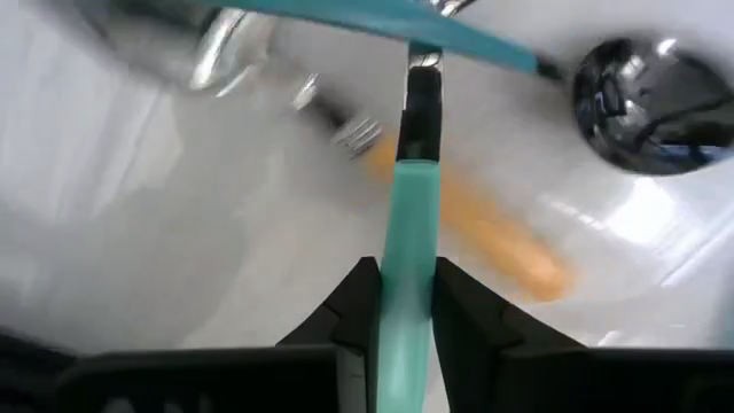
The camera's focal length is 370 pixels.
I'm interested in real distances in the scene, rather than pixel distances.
measured distance point [54, 223] to point [670, 164] - 21.9 centimeters.
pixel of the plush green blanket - No plush green blanket in view.
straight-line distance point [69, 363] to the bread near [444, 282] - Not found.
